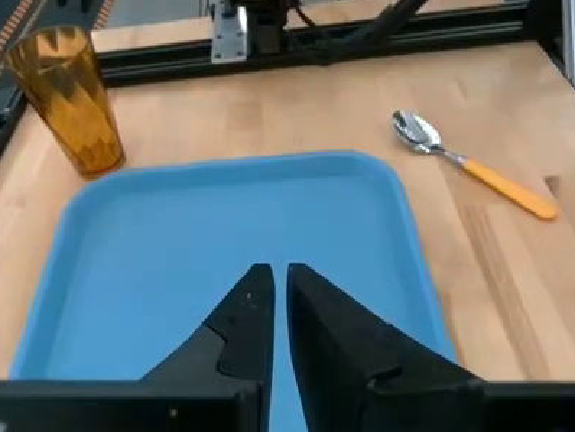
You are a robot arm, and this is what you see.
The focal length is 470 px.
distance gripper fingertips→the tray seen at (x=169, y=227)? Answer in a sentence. The straight-line distance between the gripper tips and the tray seen at (x=169, y=227) is 409mm.
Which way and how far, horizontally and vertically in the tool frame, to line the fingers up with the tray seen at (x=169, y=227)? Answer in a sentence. Aligning the claw with the tray seen at (x=169, y=227) in the gripper frame takes 87mm left and 135mm down.
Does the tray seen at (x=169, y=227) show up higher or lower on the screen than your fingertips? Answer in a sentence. The tray seen at (x=169, y=227) is higher in the photo.
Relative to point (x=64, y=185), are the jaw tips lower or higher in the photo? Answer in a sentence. In the photo, the jaw tips appear lower than point (x=64, y=185).
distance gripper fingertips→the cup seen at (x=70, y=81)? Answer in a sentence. The straight-line distance between the gripper tips and the cup seen at (x=70, y=81) is 433mm.
